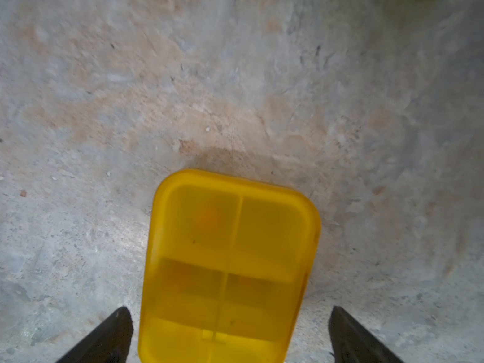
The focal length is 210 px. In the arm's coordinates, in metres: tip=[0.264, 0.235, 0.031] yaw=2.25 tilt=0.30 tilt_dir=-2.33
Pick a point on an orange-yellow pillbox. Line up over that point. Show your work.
Orange-yellow pillbox: at (228, 267)
Going straight down, the gripper lands at: (228, 316)
Error right in the picture ≈ 0.000 m
Error up in the picture ≈ 0.023 m
Picture right, in the arm's axes = (cos(yaw), sin(yaw)) = (cos(2.25), sin(2.25)) = (-0.628, 0.778)
Picture up, in the arm's axes = (-sin(yaw), cos(yaw)) = (-0.778, -0.628)
Move = error right · picture right + error up · picture up = 0.000 · (-0.628, 0.778) + 0.023 · (-0.778, -0.628) = (-0.018, -0.014) m
Target = tip + move = (0.264, 0.235) + (-0.018, -0.014) = (0.246, 0.221) m
Length of the move = √((-0.018)² + (-0.014)²) = 0.023 m
Lined up before moving (within 0.02 m)? 0.023 ≥ 0.02, so no
